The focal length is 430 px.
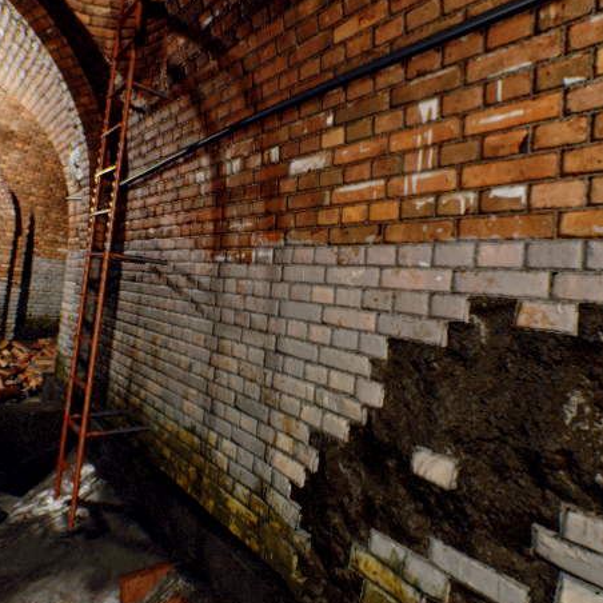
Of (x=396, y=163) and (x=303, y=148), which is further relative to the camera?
(x=303, y=148)

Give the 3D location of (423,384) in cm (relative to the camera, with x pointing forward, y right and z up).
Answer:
(163, 44, -30)

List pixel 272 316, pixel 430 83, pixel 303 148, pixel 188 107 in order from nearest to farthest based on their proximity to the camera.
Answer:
pixel 430 83 → pixel 303 148 → pixel 272 316 → pixel 188 107

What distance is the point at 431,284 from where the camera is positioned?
1619 millimetres

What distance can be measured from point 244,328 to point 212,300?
395mm

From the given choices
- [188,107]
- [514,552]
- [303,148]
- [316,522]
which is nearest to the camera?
[514,552]

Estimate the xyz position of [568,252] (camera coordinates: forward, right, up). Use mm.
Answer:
(1305, 782, 148)

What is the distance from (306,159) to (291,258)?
0.50m

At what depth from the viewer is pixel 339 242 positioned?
1954 mm

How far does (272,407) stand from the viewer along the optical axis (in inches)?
88.0

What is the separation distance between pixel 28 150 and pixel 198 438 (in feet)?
26.5

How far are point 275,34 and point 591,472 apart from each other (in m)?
2.29

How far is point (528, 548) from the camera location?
53.6 inches

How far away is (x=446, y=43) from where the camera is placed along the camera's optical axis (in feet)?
5.10

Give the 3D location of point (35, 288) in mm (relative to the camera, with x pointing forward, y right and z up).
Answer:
(9016, -5865, 290)

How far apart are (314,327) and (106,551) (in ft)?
6.46

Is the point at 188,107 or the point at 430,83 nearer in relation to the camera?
the point at 430,83

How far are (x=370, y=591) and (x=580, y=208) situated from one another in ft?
5.02

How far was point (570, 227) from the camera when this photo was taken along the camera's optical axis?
1302 mm

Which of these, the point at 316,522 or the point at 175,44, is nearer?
the point at 316,522

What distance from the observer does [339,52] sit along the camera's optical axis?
1906 millimetres

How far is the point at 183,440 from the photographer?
9.41 ft

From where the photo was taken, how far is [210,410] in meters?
2.66
